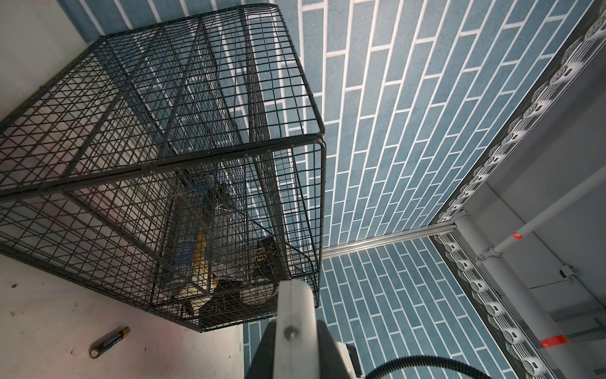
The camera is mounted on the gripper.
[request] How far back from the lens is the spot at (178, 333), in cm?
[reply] ~36 cm
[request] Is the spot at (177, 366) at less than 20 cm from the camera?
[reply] Nope
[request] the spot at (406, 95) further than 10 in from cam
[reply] Yep
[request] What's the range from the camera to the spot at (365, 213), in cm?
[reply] ~77 cm
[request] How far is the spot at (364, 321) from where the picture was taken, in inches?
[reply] ~30 in
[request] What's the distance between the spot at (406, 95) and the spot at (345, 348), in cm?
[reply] ~46 cm
